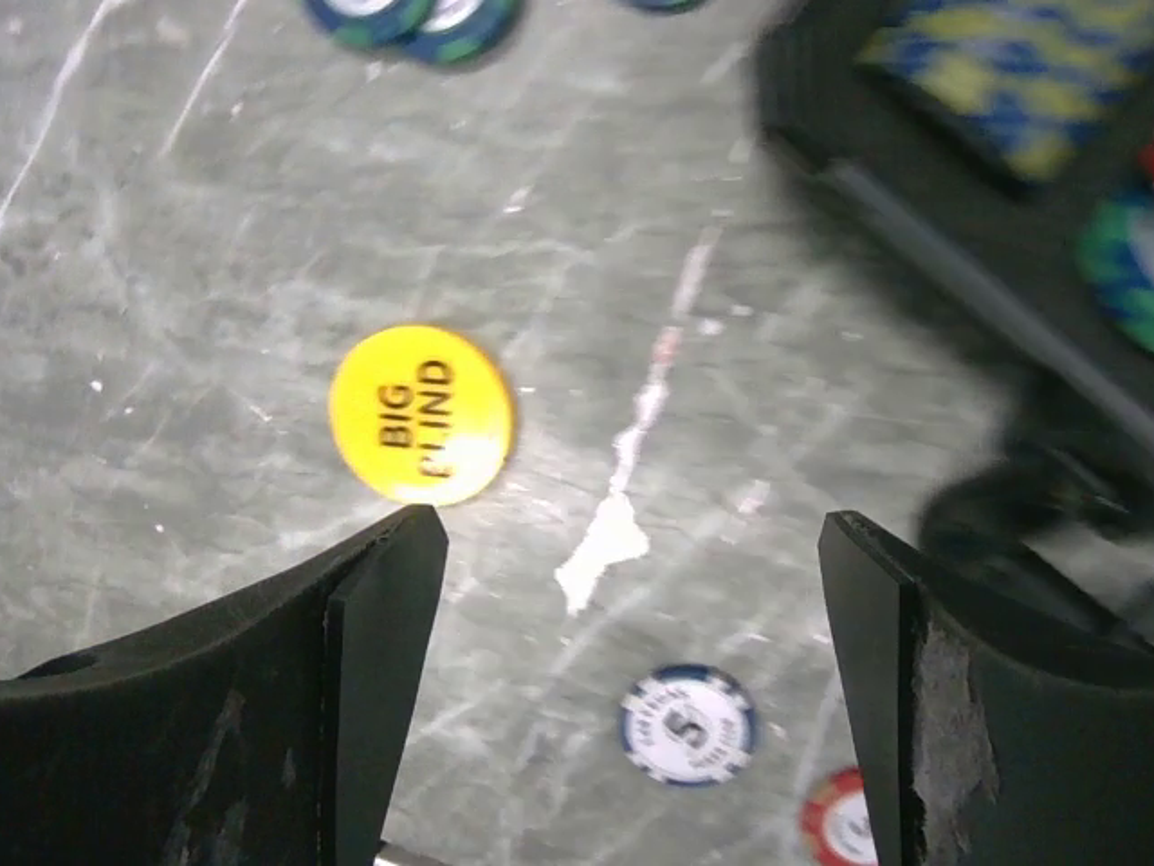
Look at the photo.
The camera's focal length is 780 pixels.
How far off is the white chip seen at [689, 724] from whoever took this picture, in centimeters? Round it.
About 23 cm.
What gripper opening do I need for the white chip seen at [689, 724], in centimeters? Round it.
I'd put it at 4 cm.
